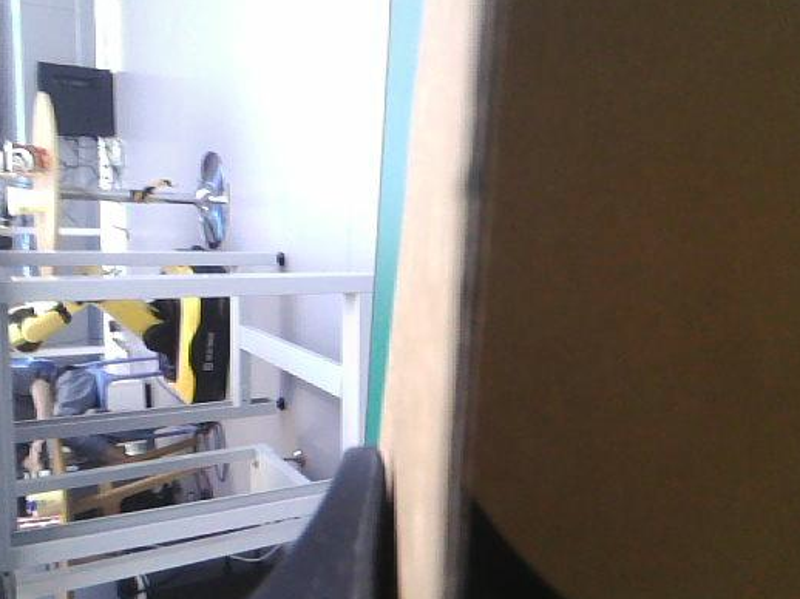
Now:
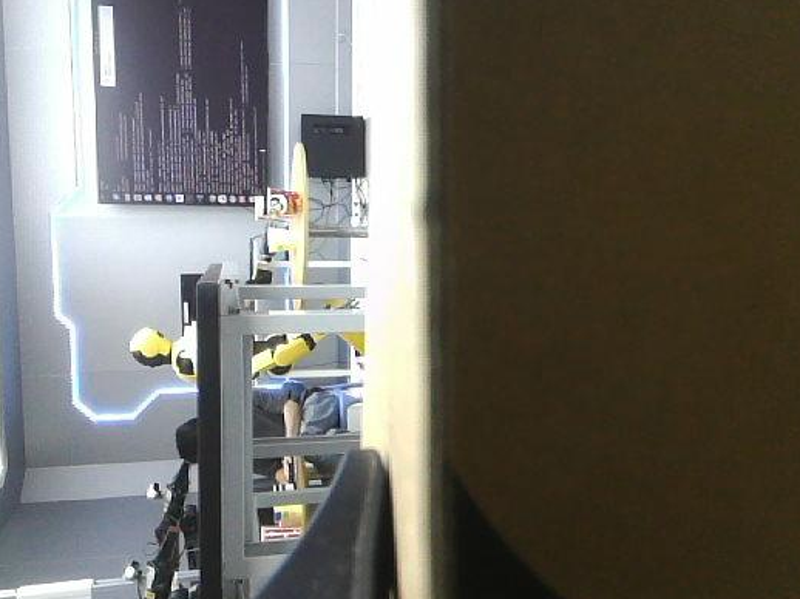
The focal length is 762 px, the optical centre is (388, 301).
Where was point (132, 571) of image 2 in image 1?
out of view
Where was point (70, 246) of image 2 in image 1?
out of view
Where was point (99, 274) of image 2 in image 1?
out of view
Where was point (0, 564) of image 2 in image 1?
out of view
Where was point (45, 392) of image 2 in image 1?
out of view
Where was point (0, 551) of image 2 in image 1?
out of view
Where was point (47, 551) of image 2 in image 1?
out of view
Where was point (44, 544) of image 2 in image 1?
out of view
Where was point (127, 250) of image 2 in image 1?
out of view
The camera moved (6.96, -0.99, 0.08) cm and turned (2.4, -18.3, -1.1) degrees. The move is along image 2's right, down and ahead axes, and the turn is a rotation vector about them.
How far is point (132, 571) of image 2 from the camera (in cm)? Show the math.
Same point in image 1: out of view, so can't triangulate
Estimated depth ≈ 181.0 cm
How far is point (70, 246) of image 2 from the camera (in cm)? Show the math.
Same point in image 1: out of view, so can't triangulate
Estimated depth ≈ 506.4 cm
